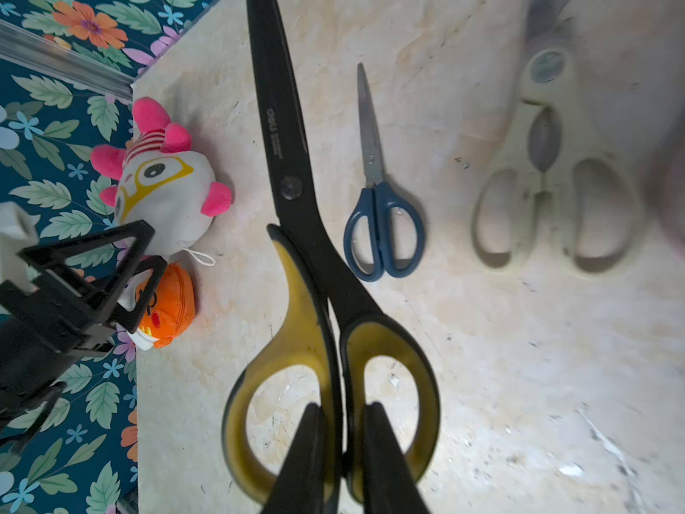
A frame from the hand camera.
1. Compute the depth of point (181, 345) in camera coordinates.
Approx. 15.4 in.
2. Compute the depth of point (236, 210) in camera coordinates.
Approx. 12.9 in.
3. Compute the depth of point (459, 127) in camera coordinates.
Approx. 7.9 in.
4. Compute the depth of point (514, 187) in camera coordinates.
Approx. 7.2 in.
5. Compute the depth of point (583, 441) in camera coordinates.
Approx. 6.6 in.
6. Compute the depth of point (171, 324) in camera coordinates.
Approx. 13.4 in.
